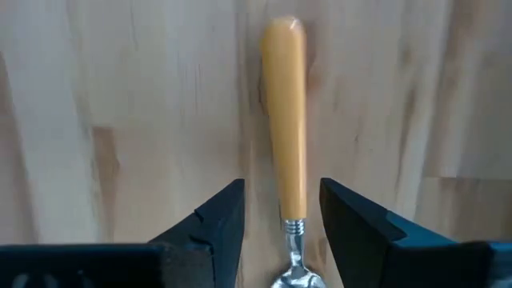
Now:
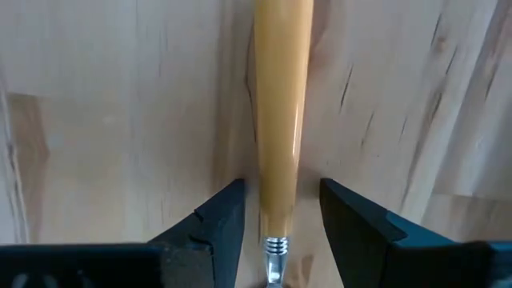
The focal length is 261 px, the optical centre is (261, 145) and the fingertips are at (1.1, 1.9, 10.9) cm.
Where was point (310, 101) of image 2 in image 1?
[311, 112]
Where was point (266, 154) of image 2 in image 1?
[279, 162]
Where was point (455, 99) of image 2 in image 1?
[428, 97]
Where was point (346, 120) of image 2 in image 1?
[340, 123]
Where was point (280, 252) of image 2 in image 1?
[298, 233]
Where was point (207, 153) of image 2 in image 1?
[234, 160]
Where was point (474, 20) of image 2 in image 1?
[430, 36]
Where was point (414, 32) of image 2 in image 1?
[383, 50]
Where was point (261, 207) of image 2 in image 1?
[280, 196]
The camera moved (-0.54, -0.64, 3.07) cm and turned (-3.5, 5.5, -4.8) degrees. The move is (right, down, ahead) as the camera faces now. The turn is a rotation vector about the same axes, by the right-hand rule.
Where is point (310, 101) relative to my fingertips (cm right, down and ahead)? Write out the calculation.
In image 1: (311, 112)
Lens distortion: small
Without the rotation = (311, 112) rotated by (3.5, -5.5, 4.8) degrees = (289, 100)
Shift in x = 289 - 310 = -21 px
Pixels from centre = 289 - 261 = 28 px
Depth = (focal length * move right - pixels from centre * move ahead) / shift = (261 * (-0.54) - 28 * 3.07) / (-21) = (-140.94 - 85.96) / (-21) = -226.9 / (-21) = 10.8 cm
Right of the camera = (x - centre x) * depth / focal length = (310 - 261) * 10.8 / 261 = 2.0 cm
Down from the camera = (y - centre y) * depth / focal length = (101 - 145) * 10.8 / 261 = -1.8 cm
From the fingertips = (right, down, depth) - fingertips = (2.0, -1.8, 10.8) - (1.1, 1.9, 10.9) = (0.9, -3.7, -0.1) cm
Would closing now pinch that exact spot? no
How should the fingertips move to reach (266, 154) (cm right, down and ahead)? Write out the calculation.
In image 1: (279, 162)
Lens distortion: small
Without the rotation = (279, 162) rotated by (3.5, -5.5, 4.8) degrees = (253, 146)
Shift in x = 253 - 266 = -13 px
Pixels from centre = 253 - 261 = -8 px
Depth = (focal length * move right - pixels from centre * move ahead) / shift = (261 * (-0.54) - (-8) * 3.07) / (-13) = (-140.94 - (-24.56)) / (-13) = -116.38 / (-13) = 9.0 cm
Right of the camera = (x - centre x) * depth / focal length = (266 - 261) * 9.0 / 261 = 0.2 cm
Down from the camera = (y - centre y) * depth / focal length = (154 - 145) * 9.0 / 261 = 0.3 cm
From the fingertips = (right, down, depth) - fingertips = (0.2, 0.3, 9.0) - (1.1, 1.9, 10.9) = (-0.9, -1.6, -1.9) cm
Would closing now pinch that exact spot? no
